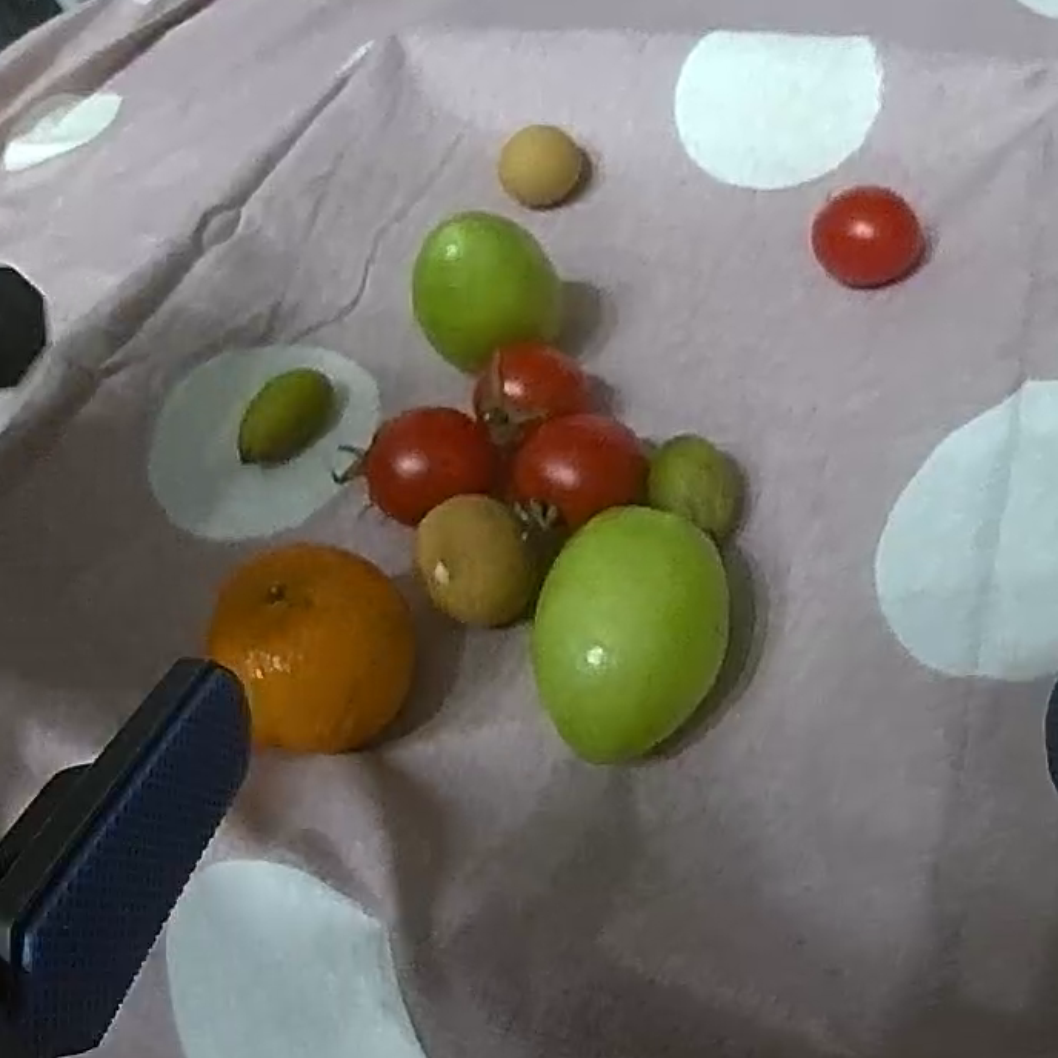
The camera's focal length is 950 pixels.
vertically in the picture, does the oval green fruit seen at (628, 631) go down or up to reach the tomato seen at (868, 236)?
up
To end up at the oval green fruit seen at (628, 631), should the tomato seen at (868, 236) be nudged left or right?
left
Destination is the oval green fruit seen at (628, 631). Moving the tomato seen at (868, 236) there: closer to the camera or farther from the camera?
closer
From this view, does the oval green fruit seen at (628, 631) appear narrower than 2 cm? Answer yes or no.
no
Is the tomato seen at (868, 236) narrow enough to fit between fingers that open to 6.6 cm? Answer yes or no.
yes
